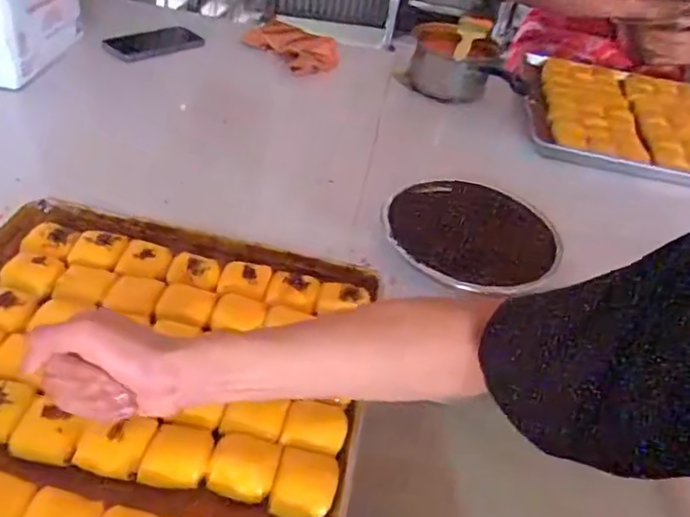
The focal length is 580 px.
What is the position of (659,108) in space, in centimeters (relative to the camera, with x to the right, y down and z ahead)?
(56.9, -27.1, 107.0)

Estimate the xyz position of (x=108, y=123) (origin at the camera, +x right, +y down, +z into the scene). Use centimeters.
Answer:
(-39.4, -22.4, 95.8)

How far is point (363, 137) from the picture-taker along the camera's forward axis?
3.538 ft

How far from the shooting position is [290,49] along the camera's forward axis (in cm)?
106.6

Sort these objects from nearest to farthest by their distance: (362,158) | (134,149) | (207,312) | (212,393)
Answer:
1. (212,393)
2. (207,312)
3. (134,149)
4. (362,158)

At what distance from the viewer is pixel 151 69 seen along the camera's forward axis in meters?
1.011

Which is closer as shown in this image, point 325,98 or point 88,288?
point 88,288

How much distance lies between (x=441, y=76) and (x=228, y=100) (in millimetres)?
381

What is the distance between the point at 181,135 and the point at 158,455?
2.329 feet

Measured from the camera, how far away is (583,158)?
36.12 inches

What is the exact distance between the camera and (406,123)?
1020 millimetres

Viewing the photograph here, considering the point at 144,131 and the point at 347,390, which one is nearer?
the point at 347,390

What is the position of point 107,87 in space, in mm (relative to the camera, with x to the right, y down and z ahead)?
(-407, -291, 986)

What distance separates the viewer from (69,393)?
39.5 centimetres

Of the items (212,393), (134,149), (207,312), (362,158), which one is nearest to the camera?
(212,393)

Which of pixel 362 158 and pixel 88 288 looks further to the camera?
pixel 362 158

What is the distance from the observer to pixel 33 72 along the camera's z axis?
2.831 feet

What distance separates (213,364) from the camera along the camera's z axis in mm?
403

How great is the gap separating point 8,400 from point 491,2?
266.6 cm

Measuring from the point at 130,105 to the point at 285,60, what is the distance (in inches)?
11.28

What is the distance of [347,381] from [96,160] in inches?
28.15

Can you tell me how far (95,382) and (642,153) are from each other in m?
0.911

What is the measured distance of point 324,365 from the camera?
1.378 feet
